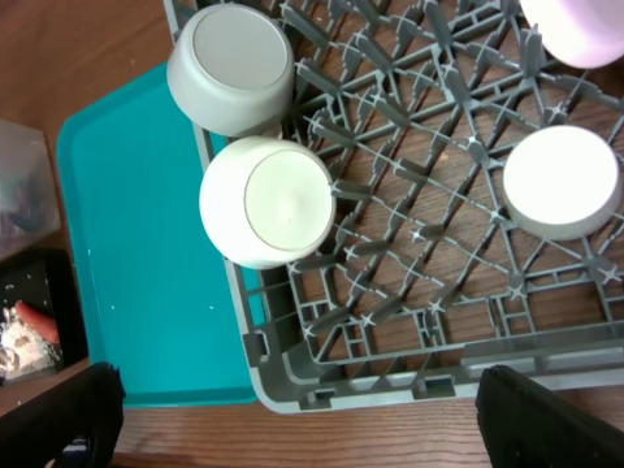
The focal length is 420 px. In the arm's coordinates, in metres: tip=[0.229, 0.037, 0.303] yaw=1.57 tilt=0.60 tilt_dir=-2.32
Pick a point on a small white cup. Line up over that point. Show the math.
Small white cup: pixel (267, 202)
Going straight down, the gripper lands at: (457, 261)
Gap right in the image ≈ -0.130 m
Gap up in the image ≈ 0.049 m
Image right, in the arm's axes = (cos(yaw), sin(yaw)) = (cos(1.57), sin(1.57)) = (0.001, 1.000)
Image up, in the arm's axes = (-sin(yaw), cos(yaw)) = (-1.000, 0.001)
Move = gap right * image right + gap up * image up = -0.130 * (0.001, 1.000) + 0.049 * (-1.000, 0.001) = (-0.049, -0.130) m
Goal = tip + move = (0.229, 0.037) + (-0.049, -0.130) = (0.180, -0.093) m
Length of the move = sqrt((-0.049)^2 + (-0.130)^2) = 0.139 m
Lined up before the move (within 0.02 m)? 0.139 >= 0.02, so no
